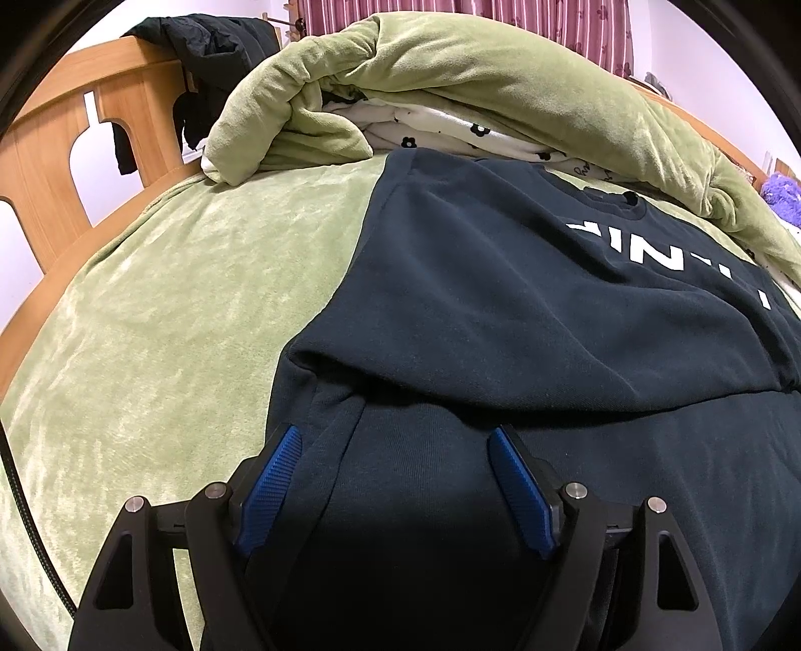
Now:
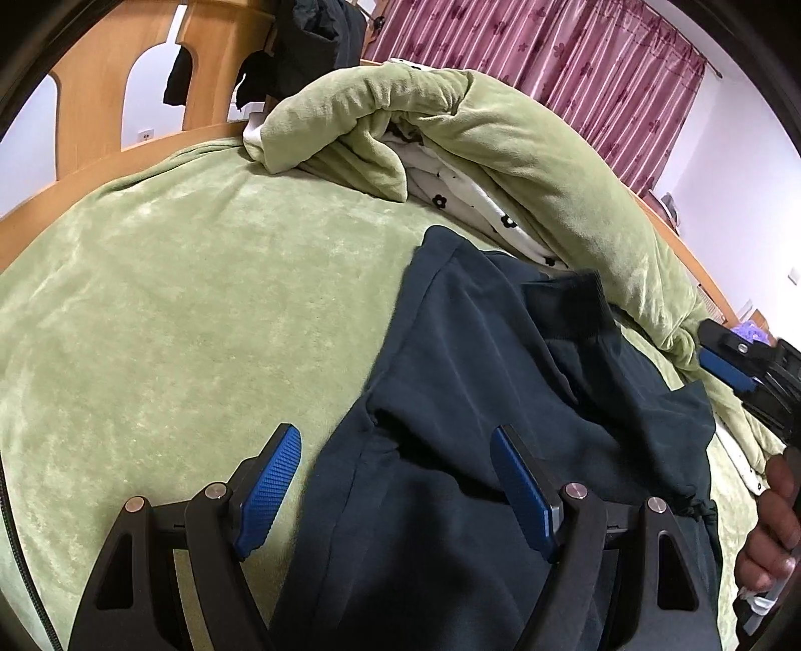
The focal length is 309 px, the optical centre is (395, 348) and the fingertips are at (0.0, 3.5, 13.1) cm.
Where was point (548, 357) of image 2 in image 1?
[562, 227]
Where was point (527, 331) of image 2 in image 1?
[523, 207]
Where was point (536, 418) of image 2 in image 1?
[561, 299]
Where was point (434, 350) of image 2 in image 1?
[401, 261]
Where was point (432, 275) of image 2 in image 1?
[388, 193]
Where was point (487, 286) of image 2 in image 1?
[455, 178]
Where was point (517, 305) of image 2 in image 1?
[500, 184]
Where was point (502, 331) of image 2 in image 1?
[489, 217]
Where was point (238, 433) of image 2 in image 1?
[194, 415]
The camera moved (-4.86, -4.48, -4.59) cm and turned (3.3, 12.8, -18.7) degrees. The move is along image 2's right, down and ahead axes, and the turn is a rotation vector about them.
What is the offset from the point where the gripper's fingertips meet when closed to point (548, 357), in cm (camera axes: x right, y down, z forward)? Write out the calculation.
Same point in image 1: (562, 227)
Lens distortion: too large to triangulate
Depth ≈ 24.0 cm
Right of the camera ≈ 13.0 cm
Down from the camera ≈ 0.8 cm
From the fingertips = (right, down, depth) − fingertips = (13.0, 0.8, 24.0) − (0.0, 3.5, 13.1) = (13.0, -2.7, 10.9) cm
Between the fingers? no
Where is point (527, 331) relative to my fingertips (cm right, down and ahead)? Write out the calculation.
Same point in image 1: (523, 207)
Lens distortion: too large to triangulate
Depth ≈ 24.8 cm
Right of the camera ≈ 11.3 cm
Down from the camera ≈ -1.5 cm
From the fingertips = (right, down, depth) − fingertips = (11.3, -1.5, 24.8) − (0.0, 3.5, 13.1) = (11.3, -5.0, 11.7) cm
Between the fingers? no
